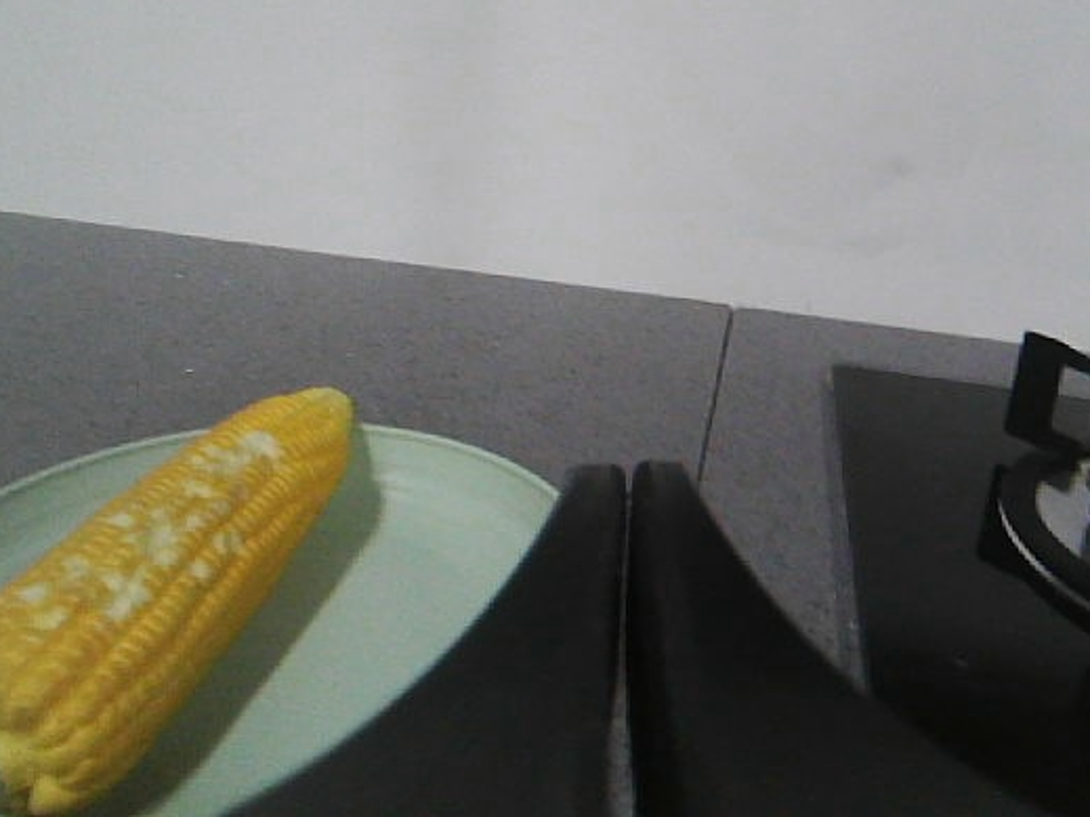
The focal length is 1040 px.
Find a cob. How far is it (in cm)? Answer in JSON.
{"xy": [82, 654], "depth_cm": 23.3}
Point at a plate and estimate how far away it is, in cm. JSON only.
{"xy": [429, 521], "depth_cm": 37.0}
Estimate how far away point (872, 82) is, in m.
0.635
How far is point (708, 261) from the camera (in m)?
0.680
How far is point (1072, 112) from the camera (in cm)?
62.2
